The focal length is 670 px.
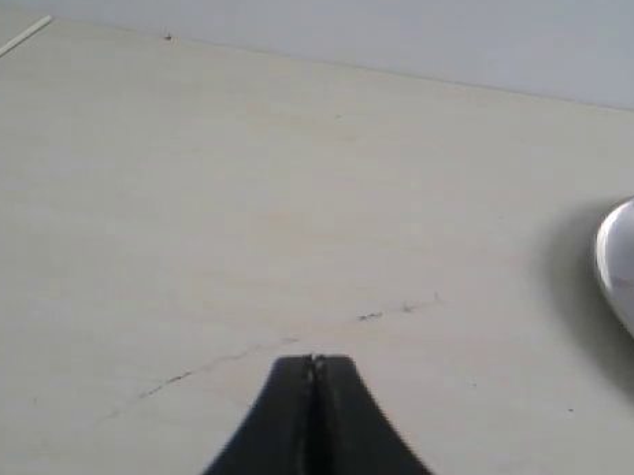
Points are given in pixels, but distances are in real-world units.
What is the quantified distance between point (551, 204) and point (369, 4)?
0.266 meters

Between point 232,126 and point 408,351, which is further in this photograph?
point 232,126

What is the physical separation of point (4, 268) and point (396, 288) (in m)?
0.228

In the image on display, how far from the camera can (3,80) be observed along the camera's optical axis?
57.2 cm

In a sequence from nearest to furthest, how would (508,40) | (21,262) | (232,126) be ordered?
1. (21,262)
2. (232,126)
3. (508,40)

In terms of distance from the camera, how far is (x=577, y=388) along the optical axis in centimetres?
35.8

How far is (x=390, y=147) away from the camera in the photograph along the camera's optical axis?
0.550 m

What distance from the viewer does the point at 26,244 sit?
0.405m

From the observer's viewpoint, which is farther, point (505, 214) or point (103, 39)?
point (103, 39)

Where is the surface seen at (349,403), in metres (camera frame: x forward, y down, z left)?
(0.097, 0.024, -0.005)

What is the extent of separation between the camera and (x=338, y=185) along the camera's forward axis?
1.621 feet

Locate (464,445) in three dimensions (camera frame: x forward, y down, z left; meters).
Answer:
(0.322, 0.098, -0.070)

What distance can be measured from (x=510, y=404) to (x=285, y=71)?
40.9cm

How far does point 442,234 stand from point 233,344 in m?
0.173

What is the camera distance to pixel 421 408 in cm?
33.6

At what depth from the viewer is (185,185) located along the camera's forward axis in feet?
1.553

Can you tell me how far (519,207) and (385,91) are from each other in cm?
20.1

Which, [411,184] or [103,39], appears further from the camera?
[103,39]

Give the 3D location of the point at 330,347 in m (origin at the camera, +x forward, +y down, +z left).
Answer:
(0.363, 0.059, -0.007)

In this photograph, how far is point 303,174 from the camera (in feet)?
1.644

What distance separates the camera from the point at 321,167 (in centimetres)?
51.3

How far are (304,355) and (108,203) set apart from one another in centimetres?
18.2

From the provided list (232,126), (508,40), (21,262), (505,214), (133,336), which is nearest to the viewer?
(133,336)
